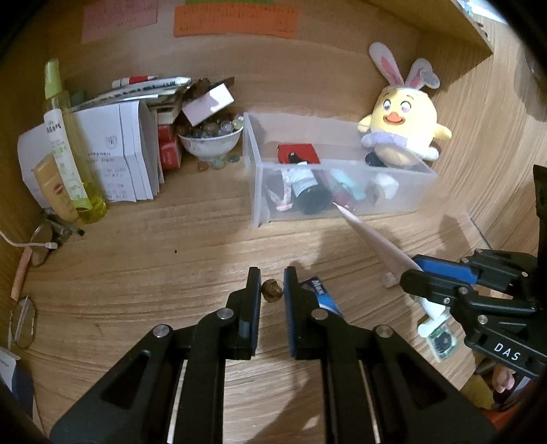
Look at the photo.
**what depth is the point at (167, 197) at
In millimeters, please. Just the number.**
253

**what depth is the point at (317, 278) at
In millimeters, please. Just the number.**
183

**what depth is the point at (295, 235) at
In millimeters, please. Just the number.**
228

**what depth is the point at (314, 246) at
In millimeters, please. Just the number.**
219

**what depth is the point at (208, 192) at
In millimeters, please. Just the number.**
267

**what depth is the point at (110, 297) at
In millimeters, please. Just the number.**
146

